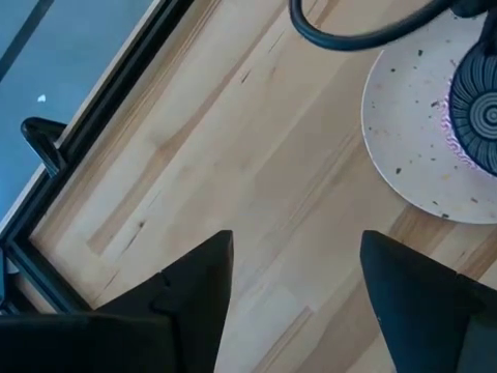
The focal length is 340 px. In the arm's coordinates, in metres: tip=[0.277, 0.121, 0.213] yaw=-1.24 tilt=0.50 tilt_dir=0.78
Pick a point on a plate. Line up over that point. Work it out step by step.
Plate: pixel (407, 135)
Where the gripper would land: (339, 231)
Offset right in the picture ~ 0.066 m
Offset up in the picture ~ 0.090 m
Picture right, in the arm's axes = (cos(yaw), sin(yaw)) = (cos(-1.24), sin(-1.24)) = (0.325, -0.946)
Picture up, in the arm's axes = (-sin(yaw), cos(yaw)) = (0.946, 0.325)
Move = offset right * picture right + offset up * picture up = 0.066 * (0.325, -0.946) + 0.090 * (0.946, 0.325) = (0.107, -0.033) m
New position = tip + move = (0.277, 0.121) + (0.107, -0.033) = (0.384, 0.088) m
Distance to move = sqrt(0.107**2 + (-0.033)**2) = 0.112 m
Lined up already (within 0.02 m)? 0.112 >= 0.02, so no
